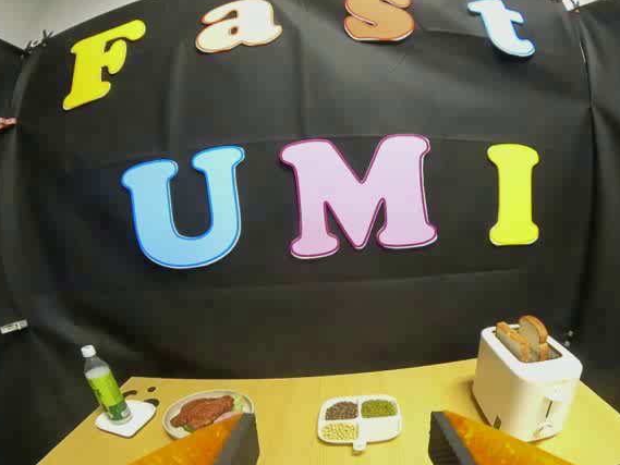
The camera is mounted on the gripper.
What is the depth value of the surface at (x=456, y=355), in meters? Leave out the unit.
0.852
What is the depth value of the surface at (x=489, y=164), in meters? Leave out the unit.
0.819
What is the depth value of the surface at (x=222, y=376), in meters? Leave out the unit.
0.889
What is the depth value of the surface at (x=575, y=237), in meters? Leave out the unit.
0.820
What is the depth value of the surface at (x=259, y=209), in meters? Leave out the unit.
0.850
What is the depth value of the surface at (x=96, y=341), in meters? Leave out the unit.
0.905
